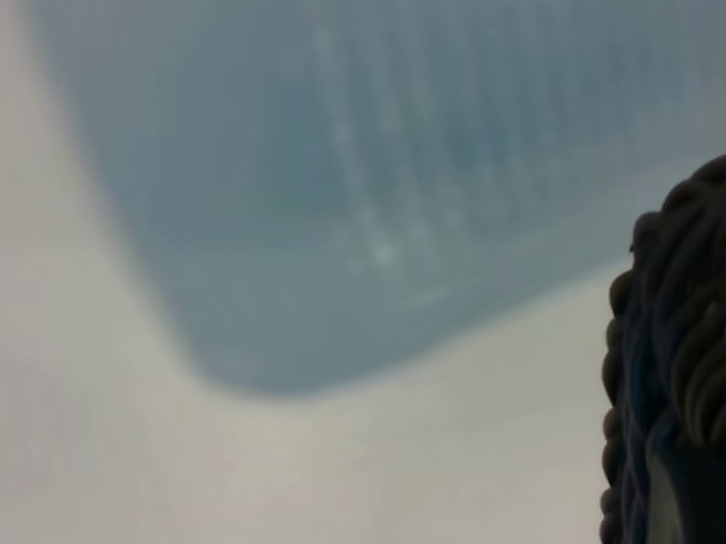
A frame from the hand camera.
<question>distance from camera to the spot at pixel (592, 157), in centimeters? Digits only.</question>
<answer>20.1</answer>
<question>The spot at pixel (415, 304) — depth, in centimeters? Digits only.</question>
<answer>21.5</answer>
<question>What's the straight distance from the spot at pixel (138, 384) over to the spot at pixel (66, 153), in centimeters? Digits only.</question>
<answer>7.4</answer>
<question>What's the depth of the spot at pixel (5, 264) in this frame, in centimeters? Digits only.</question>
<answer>21.4</answer>
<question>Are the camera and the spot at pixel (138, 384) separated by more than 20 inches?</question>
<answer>No.</answer>
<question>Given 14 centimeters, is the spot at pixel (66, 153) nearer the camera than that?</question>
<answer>No.</answer>
